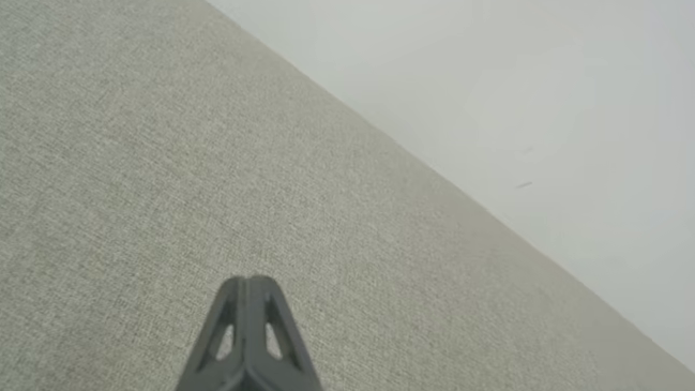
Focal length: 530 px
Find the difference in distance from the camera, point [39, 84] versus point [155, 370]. 4.4 cm
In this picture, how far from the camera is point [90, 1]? 27.5 cm
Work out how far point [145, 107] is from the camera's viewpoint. 23.9 cm
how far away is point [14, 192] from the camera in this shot 16.4 cm
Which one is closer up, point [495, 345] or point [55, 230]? point [55, 230]
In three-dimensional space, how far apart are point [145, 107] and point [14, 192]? 8.7 cm
